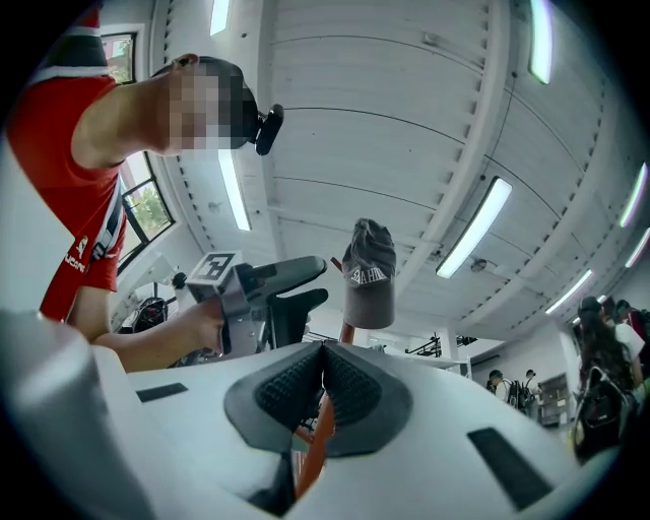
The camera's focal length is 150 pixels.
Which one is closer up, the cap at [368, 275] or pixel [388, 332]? The cap at [368, 275].
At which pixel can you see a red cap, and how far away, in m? Not in the image.
